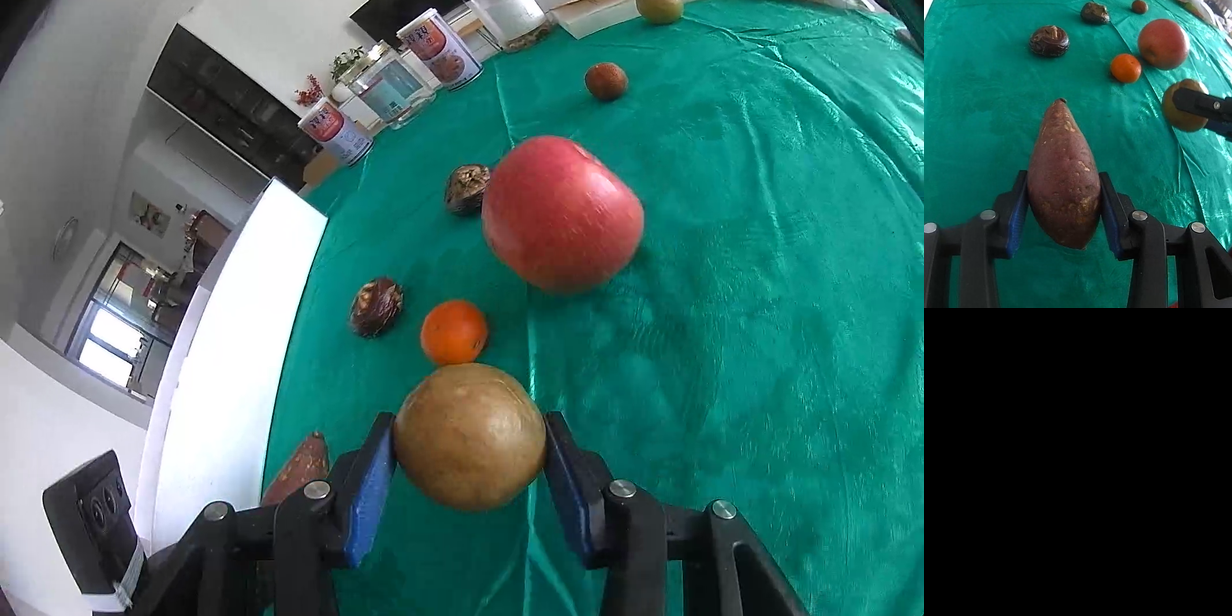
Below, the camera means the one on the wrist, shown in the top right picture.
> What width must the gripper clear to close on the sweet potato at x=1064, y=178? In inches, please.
1.4
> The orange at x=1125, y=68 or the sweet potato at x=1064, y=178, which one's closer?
sweet potato
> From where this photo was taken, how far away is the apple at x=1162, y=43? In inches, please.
7.7
